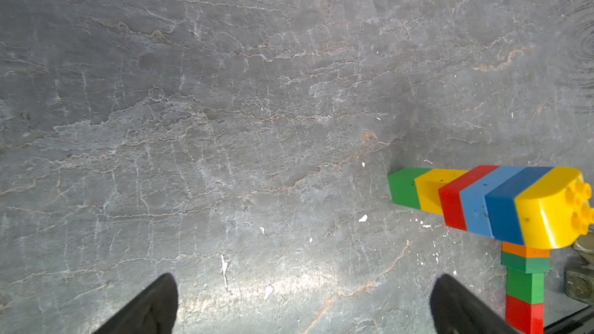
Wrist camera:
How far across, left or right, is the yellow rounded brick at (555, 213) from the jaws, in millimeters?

right 156 millimeters

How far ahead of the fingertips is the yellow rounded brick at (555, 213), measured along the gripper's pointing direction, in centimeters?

6.4 centimeters

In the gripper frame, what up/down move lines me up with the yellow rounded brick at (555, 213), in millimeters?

down 28 millimeters

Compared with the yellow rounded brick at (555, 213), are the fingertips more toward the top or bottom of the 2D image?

bottom

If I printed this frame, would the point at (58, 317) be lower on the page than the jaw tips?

yes

